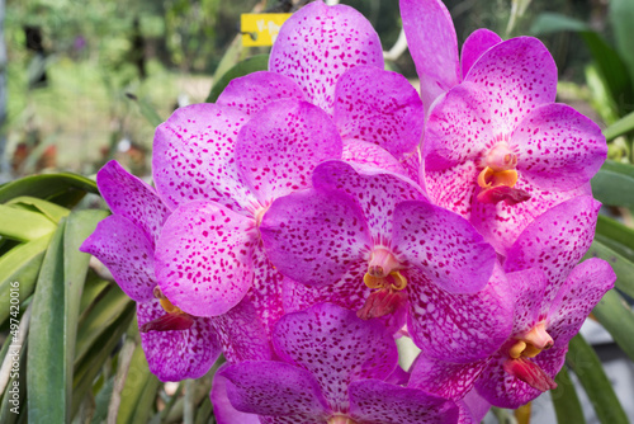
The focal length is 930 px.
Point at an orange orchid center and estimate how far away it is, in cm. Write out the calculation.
Position in the image: (531, 343)
Edge pixels: (510, 356), (548, 334)
Apparent span = √((548 - 510)² + (356 - 334)²) = 44 px
Real span ≈ 1.6 cm
Depth = focal length × real span / apparent span = 930 × 1.6 / 44 = 33.8 cm
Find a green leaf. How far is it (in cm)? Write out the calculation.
Position in the image: (75, 281)
Edge pixels: (67, 408), (83, 212)
Apparent span = √((83 - 67)² + (408 - 212)²) = 197 px
Real span ≈ 8.9 cm
Depth = focal length × real span / apparent span = 930 × 8.9 / 197 = 42.0 cm
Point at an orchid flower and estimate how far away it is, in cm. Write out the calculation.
Position in the image: (374, 248)
Edge pixels: (265, 215), (488, 278)
Apparent span = √((488 - 265)² + (278 - 215)²) = 232 px
Real span ≈ 7.8 cm
Depth = focal length × real span / apparent span = 930 × 7.8 / 232 = 31.3 cm
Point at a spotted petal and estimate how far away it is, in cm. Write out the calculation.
Position in the image: (336, 348)
Edge pixels: (274, 330), (394, 367)
Apparent span = √((394 - 274)² + (367 - 330)²) = 126 px
Real span ≈ 4.3 cm
Depth = focal length × real span / apparent span = 930 × 4.3 / 126 = 31.7 cm
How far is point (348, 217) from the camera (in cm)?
31.6
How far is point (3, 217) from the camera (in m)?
0.443
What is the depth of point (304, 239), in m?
0.314
